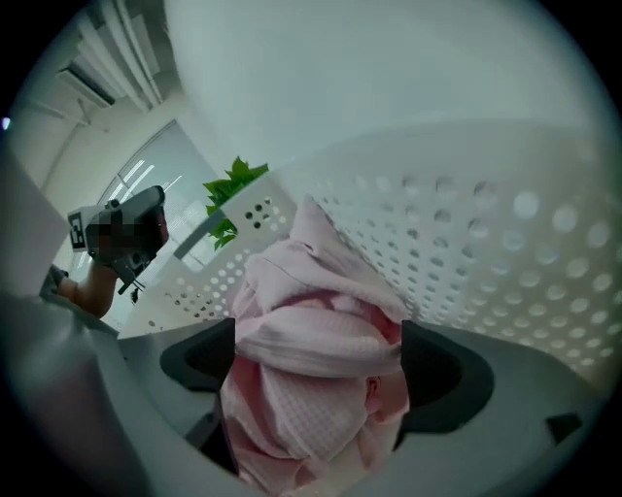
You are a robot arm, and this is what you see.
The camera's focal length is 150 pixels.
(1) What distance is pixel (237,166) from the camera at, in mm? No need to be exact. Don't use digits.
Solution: three hundred twenty-nine millimetres
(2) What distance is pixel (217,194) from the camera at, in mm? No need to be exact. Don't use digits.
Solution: three hundred thirty-nine millimetres
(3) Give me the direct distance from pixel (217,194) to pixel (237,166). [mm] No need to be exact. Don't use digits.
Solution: ninety-three millimetres
